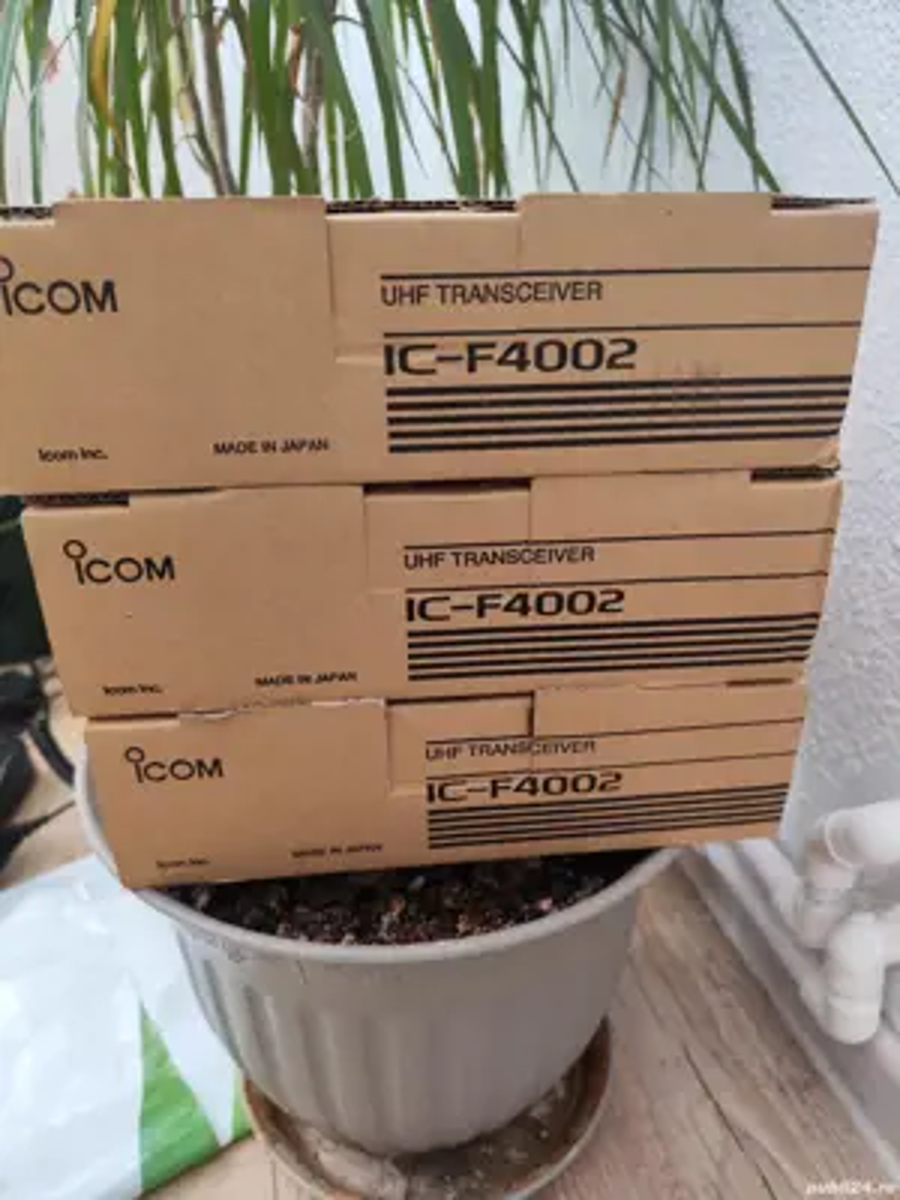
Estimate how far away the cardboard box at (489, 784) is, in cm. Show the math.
Edge pixels: (98, 806), (797, 752)
Real size ≈ 32.0 cm
Apparent size = √((797 - 98)² + (806 - 752)²) = 701 px
Focal length ≈ 800 px
Distance = focal length × real size / apparent size = 800 × 32.0 / 701 = 36.5 cm
